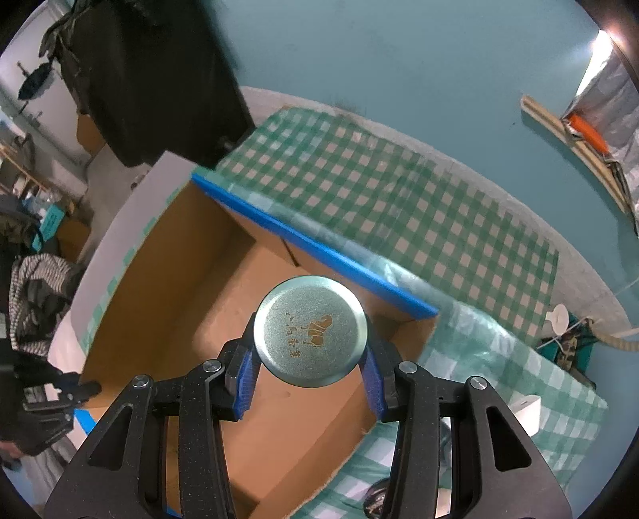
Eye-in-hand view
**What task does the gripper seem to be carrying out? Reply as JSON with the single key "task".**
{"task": "holding a round metal tin above an open cardboard box, perhaps moving it in or out"}

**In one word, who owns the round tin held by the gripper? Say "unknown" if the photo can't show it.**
Unknown

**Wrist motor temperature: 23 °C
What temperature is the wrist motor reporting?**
The wrist motor is reporting 23 °C.

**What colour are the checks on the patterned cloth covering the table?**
The checks are green and white.

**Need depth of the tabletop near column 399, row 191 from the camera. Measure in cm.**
63.9 centimeters

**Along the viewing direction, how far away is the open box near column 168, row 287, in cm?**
23.4 centimeters

